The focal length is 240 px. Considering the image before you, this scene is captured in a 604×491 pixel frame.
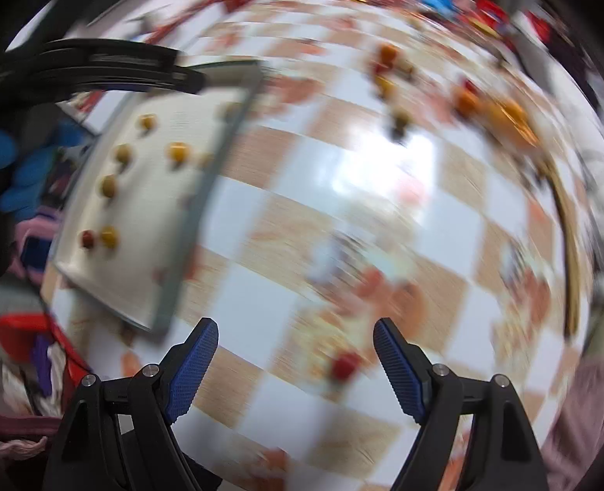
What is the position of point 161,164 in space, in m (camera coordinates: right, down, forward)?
(-0.152, -0.090, 0.217)

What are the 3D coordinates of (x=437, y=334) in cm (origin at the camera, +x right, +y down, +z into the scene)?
(10.8, 6.8, 15.7)

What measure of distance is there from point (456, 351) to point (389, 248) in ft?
0.344

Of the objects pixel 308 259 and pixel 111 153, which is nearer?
pixel 308 259

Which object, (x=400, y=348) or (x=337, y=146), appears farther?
(x=337, y=146)

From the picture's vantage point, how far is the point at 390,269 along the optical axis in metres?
0.174

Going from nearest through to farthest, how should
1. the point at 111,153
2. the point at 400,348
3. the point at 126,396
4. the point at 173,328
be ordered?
the point at 126,396 < the point at 400,348 < the point at 173,328 < the point at 111,153

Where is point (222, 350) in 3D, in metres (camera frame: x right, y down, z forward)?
(-0.064, 0.084, 0.171)

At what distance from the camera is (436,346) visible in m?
0.154

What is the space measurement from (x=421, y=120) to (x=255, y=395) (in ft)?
0.991

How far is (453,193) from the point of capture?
0.183 meters

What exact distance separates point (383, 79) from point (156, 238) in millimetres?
291

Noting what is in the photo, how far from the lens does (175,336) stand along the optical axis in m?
0.177

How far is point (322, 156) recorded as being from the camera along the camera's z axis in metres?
0.203

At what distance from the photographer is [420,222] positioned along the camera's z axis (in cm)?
18.0

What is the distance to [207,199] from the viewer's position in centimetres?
20.5

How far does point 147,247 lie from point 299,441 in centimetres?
22.2

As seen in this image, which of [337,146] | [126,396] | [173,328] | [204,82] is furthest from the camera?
[337,146]

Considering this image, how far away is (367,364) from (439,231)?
122 millimetres

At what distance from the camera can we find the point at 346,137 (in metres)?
0.206

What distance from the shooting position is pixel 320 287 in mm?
176

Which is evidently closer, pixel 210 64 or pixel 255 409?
pixel 255 409

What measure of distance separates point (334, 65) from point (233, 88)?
129 mm
